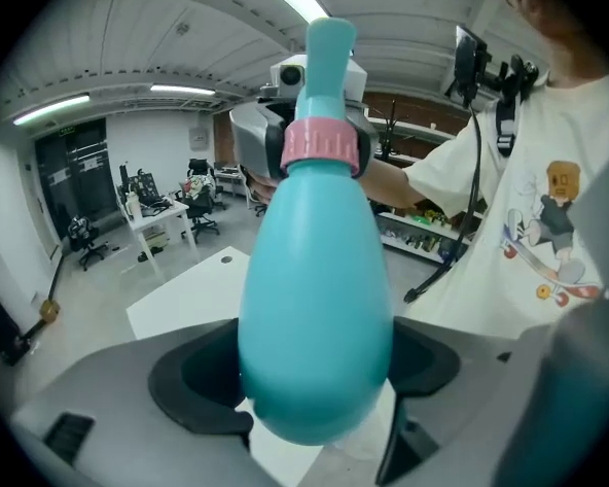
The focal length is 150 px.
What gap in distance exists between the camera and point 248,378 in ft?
0.217

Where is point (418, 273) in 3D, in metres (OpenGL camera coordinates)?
(1.761, -0.467, -2.063)

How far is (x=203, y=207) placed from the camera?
2221 mm

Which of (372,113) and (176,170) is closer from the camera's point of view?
(372,113)

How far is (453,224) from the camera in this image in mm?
1938

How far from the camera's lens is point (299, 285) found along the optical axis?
0.207ft

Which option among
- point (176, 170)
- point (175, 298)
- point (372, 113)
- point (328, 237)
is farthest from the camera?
point (176, 170)

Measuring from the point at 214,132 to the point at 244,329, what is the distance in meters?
5.896

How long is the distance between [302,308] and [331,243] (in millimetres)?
30

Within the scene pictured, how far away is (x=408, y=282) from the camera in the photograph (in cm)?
190.2

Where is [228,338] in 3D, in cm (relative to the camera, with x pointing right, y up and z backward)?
(-4.1, -5.1, -7.1)

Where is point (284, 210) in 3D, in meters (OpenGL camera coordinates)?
(-0.010, 0.016, -0.075)

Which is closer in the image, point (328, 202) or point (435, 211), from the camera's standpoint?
point (328, 202)

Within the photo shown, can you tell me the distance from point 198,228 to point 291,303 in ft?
9.658

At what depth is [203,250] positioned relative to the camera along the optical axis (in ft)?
6.881

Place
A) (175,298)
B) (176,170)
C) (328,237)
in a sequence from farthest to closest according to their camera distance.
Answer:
(176,170) > (175,298) > (328,237)

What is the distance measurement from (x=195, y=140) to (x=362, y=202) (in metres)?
5.674

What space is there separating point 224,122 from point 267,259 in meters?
5.477

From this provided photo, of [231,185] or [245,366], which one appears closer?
[245,366]

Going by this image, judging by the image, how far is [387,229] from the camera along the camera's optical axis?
260.3cm

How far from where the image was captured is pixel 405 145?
6.702ft

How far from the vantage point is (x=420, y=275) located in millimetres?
2026

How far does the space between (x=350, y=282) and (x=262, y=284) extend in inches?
1.56
